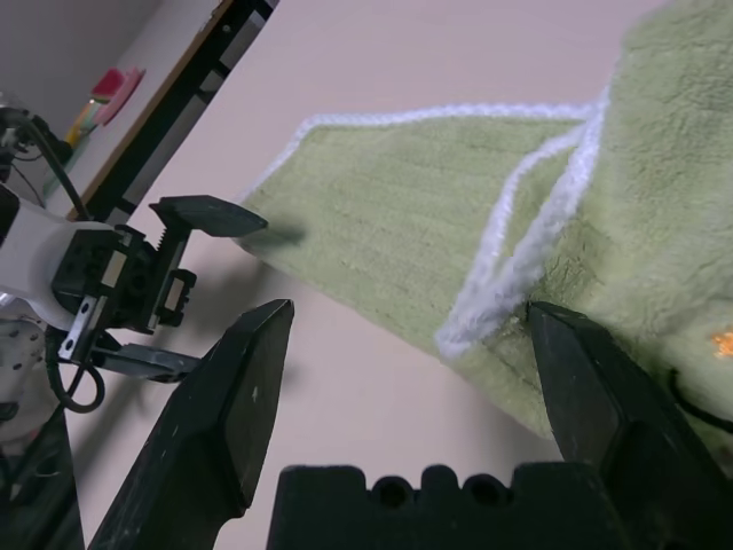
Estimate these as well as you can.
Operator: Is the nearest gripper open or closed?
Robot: The nearest gripper is open.
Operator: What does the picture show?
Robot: A robot's wrist camera looks past dark gripper jaws at a green cloth with white edging on a pale table, with another robot gripper at the left.
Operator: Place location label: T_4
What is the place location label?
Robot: The place location label is T_4.
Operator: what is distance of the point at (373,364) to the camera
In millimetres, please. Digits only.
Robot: 204
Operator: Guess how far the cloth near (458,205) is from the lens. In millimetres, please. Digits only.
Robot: 207
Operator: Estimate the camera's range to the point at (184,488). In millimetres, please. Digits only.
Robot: 72
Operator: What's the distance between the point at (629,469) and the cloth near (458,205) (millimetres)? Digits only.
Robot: 145
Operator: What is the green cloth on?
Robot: The green cloth is on a pale table.
